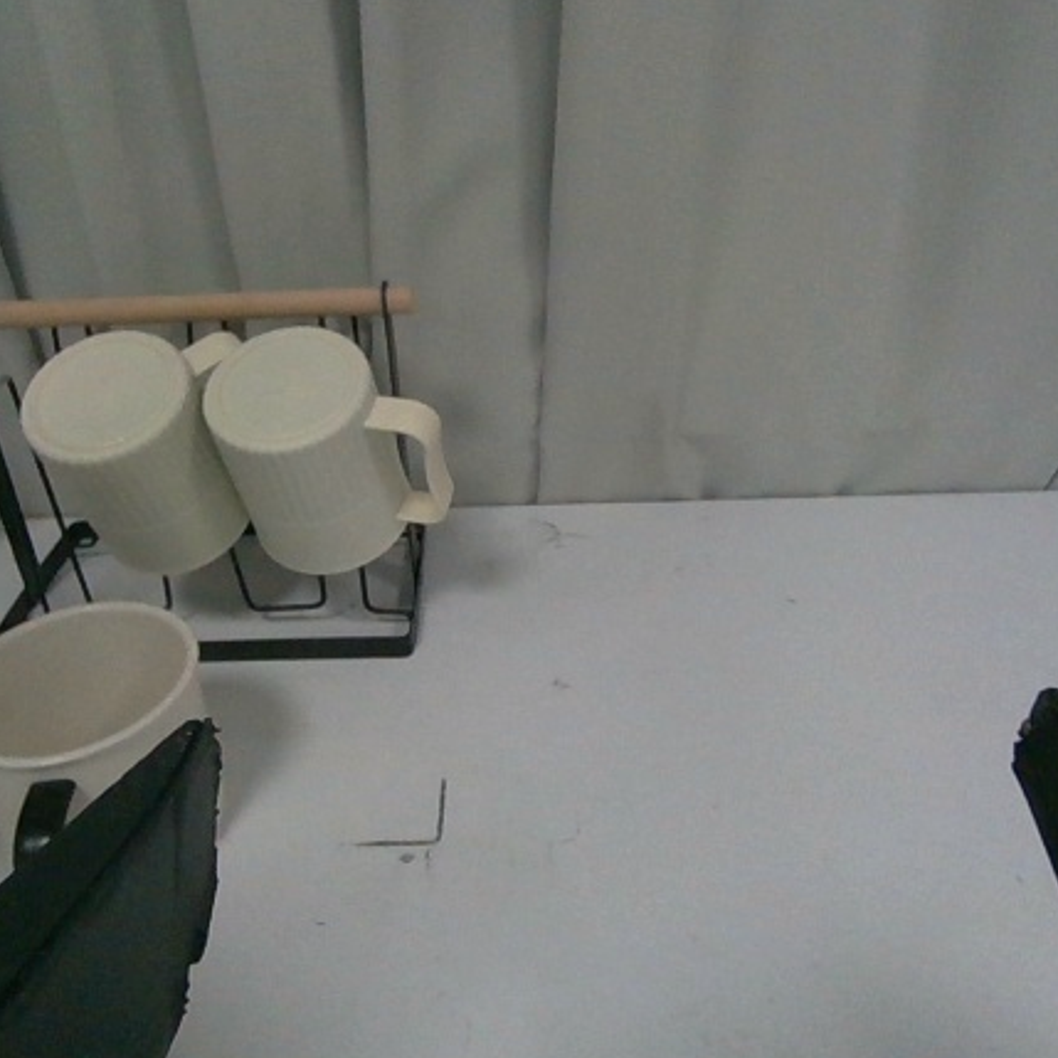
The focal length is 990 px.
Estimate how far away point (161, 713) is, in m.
0.36
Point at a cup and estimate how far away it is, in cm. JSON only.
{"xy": [304, 425], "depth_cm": 41.8}
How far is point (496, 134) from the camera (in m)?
0.49
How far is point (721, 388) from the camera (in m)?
0.59
